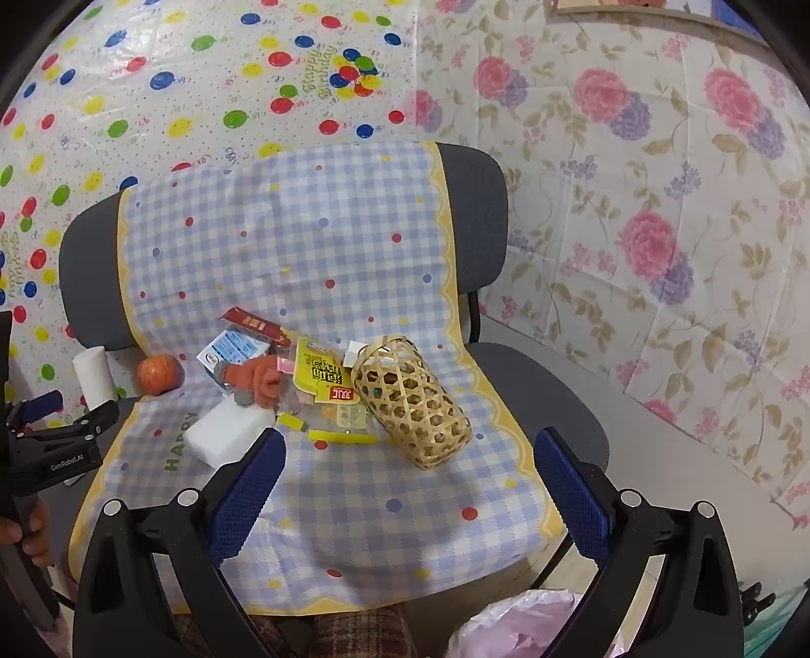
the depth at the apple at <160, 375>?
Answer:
Close to 39.1 centimeters.
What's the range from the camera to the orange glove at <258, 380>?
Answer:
Roughly 34.7 centimeters.
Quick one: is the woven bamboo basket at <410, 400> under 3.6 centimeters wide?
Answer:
no
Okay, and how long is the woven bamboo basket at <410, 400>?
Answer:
15.0 centimeters, roughly.
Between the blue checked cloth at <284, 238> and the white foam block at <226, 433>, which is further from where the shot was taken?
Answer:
The blue checked cloth.
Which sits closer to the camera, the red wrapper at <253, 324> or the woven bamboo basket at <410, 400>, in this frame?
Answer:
Closer: the woven bamboo basket
